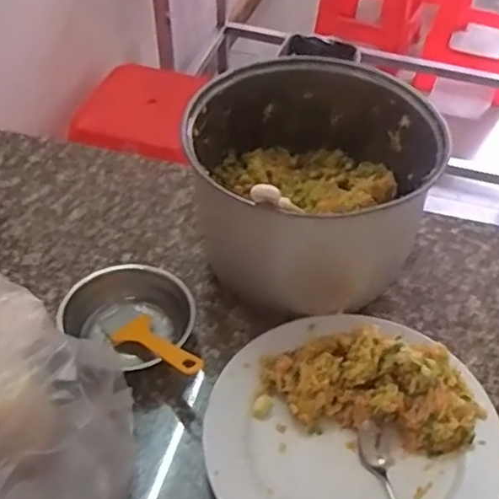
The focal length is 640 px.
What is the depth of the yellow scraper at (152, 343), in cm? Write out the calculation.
Edges: (116, 331), (203, 367)
Physical size ≈ 8.4 cm
Size in pixels = √((203 − 116)² + (367 − 331)²) = 94 px
Depth = focal length × physical size / size in pixels = 640 × 8.4 / 94 = 57.2 cm
